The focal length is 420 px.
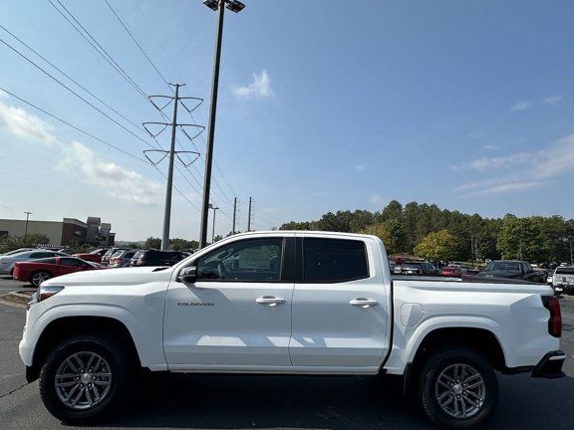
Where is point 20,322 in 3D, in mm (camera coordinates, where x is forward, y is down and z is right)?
(9684, 2492, -6177)

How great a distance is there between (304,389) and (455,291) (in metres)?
2.34

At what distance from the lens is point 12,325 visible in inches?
359

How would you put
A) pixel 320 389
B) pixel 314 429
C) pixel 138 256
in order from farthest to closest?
pixel 138 256
pixel 320 389
pixel 314 429

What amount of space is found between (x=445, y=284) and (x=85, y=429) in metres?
3.86

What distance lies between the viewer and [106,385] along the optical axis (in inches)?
163

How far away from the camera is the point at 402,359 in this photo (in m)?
4.17

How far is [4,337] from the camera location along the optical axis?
26.0 ft

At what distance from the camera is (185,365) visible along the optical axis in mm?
4152

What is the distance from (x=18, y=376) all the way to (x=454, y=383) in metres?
5.45

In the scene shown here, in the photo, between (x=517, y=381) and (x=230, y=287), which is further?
(x=517, y=381)

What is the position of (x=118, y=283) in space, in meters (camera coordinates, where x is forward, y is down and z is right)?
(4.31, 0.71, -1.74)

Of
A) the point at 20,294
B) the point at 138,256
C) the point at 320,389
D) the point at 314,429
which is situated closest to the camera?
the point at 314,429

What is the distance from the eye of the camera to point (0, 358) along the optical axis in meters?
6.40

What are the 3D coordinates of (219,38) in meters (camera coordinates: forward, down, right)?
(11.40, -4.80, -1.83)

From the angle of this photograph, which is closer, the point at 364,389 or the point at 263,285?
the point at 263,285

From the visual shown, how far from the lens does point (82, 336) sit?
4.21 m

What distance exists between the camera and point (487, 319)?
4185 mm

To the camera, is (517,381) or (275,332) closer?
(275,332)

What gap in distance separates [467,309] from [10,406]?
16.2 feet

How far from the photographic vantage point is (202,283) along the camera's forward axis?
14.0 ft

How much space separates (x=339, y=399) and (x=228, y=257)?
2.23 meters

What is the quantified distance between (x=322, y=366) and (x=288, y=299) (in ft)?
2.48
